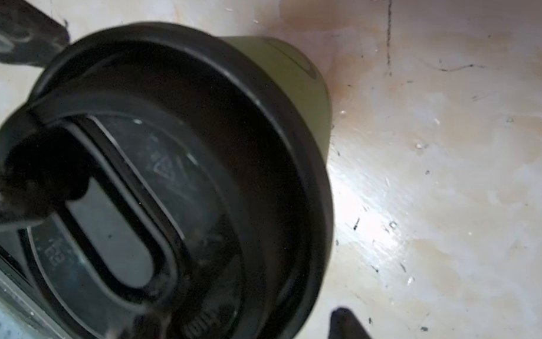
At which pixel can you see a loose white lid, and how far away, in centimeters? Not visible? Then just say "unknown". unknown
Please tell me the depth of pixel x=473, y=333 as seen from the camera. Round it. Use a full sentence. The distance between the lens and pixel x=473, y=333 is 21 centimeters.
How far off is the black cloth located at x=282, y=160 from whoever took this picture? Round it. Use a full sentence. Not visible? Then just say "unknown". unknown
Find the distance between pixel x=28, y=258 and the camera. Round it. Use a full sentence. The estimated depth of pixel x=28, y=258 from the camera is 10 centimeters.
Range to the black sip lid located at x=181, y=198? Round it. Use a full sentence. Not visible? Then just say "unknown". As far as I can tell, the black sip lid located at x=181, y=198 is 8 centimeters from the camera.
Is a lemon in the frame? No
